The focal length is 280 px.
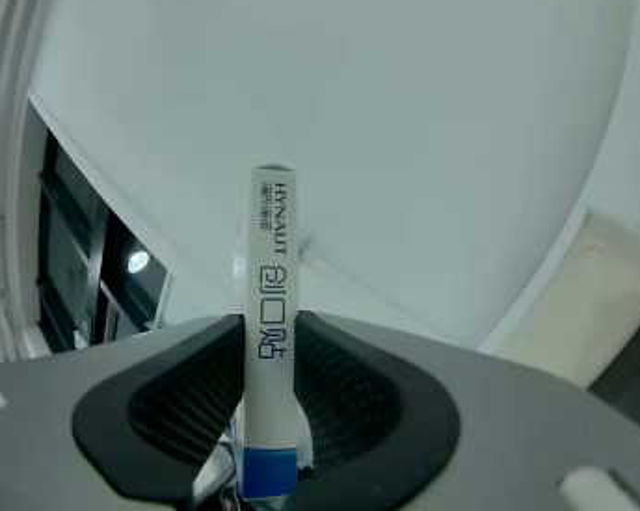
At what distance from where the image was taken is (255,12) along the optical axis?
61.7cm

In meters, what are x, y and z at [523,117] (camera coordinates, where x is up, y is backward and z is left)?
(0.245, -0.468, -0.419)

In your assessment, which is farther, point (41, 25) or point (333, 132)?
point (41, 25)

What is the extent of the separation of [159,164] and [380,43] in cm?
86.9

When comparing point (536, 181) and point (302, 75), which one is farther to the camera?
point (302, 75)

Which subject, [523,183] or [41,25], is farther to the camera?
[41,25]

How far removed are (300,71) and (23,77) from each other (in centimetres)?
261.2

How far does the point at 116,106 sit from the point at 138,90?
0.211 meters

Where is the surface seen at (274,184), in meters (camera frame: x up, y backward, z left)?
(0.029, -0.111, 0.018)

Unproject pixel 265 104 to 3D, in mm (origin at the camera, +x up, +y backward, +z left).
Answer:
(410, -684, 144)

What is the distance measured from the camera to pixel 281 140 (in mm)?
691

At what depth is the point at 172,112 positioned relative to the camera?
834 millimetres

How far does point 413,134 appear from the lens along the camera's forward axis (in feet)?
1.846

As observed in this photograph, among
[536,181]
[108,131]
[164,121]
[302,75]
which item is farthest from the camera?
[108,131]

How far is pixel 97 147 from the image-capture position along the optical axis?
110.8 cm

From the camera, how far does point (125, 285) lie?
181.5 centimetres

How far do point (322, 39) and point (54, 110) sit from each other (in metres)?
2.109

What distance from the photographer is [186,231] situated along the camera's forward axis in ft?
2.993

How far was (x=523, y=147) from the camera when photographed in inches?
19.09

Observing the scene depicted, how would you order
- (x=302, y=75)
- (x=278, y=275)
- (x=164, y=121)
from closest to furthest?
(x=278, y=275) < (x=302, y=75) < (x=164, y=121)

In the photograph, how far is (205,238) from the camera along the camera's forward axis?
34.69 inches

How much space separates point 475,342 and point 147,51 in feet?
4.923

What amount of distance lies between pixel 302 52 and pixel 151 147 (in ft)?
2.332
